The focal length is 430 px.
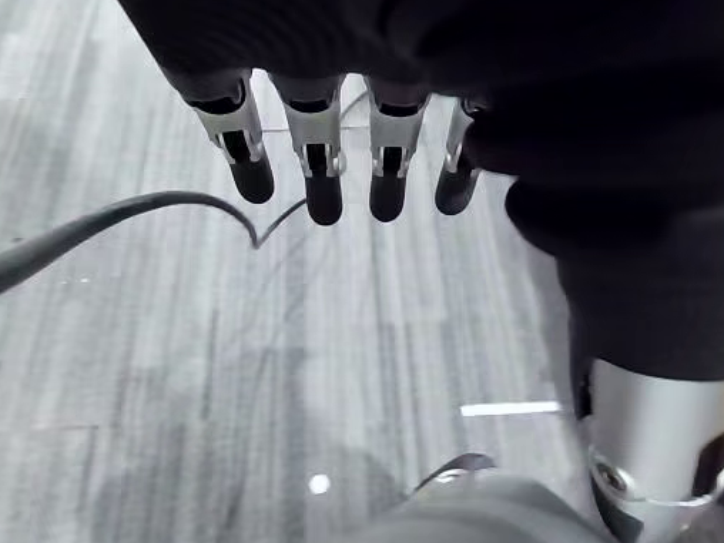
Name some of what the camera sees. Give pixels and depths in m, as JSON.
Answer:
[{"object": "grey floor", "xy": [153, 389], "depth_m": 0.603}]

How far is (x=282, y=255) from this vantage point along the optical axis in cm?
66.5

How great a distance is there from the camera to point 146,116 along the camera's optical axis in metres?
0.791

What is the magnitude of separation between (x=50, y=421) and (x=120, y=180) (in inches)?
14.47

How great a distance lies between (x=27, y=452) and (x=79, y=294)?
0.695ft

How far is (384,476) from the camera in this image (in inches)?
20.70

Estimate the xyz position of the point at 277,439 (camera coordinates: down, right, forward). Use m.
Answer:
(0.214, -0.105, 0.561)

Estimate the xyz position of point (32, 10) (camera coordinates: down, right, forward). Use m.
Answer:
(-0.515, -0.647, 0.921)

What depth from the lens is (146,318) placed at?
644 mm

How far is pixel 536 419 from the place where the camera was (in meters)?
0.532

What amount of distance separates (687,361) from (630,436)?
0.023 meters

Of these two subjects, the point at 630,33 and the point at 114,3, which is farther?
the point at 114,3

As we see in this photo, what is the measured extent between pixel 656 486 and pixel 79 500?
64.6 cm

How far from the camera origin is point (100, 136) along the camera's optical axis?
779 mm

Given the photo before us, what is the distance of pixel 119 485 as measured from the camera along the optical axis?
21.86 inches

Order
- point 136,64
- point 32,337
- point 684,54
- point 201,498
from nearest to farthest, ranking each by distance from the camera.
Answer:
point 684,54
point 201,498
point 32,337
point 136,64

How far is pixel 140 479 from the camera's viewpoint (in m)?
0.556

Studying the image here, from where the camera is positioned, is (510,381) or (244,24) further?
(510,381)
